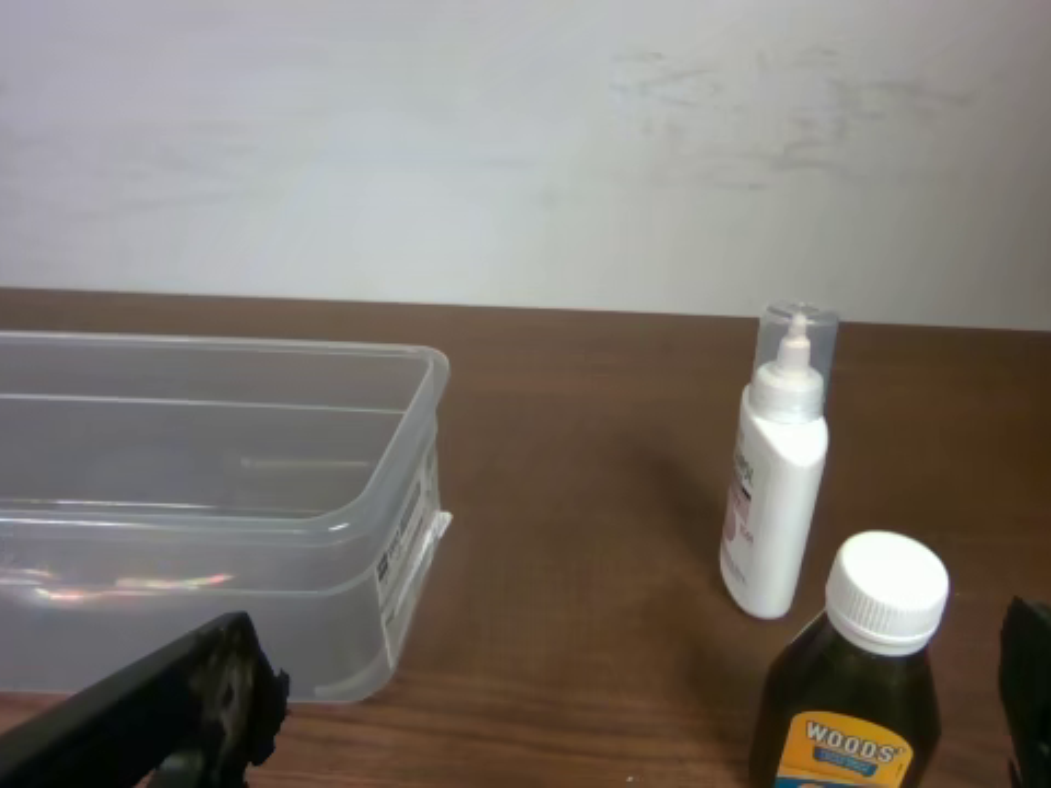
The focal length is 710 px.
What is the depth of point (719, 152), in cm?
55.9
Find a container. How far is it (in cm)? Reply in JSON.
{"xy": [167, 480], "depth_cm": 37.1}
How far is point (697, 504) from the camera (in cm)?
39.4
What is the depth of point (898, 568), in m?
0.195
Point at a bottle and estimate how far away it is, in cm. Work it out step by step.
Position in the image: (850, 708)
Endpoints: (777, 657), (928, 666)
Apparent span = √((928 - 777)² + (666 - 657)²) = 151 px
Real span ≈ 4.3 cm
Depth = focal length · real span / apparent span = 710 · 4.3 / 151 = 20.2 cm
